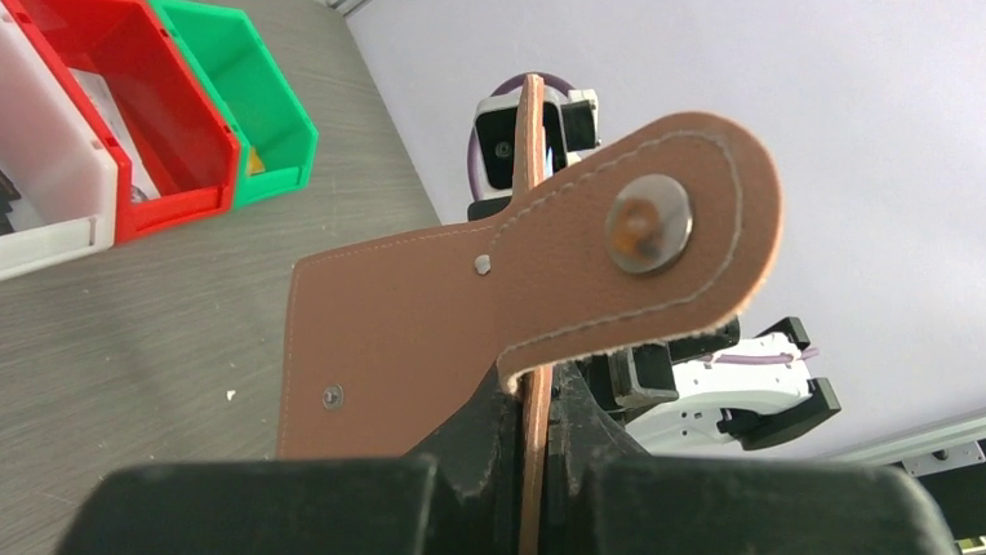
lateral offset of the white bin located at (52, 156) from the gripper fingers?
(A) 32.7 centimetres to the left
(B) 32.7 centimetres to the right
A
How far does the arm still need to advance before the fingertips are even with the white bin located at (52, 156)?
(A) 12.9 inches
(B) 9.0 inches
B
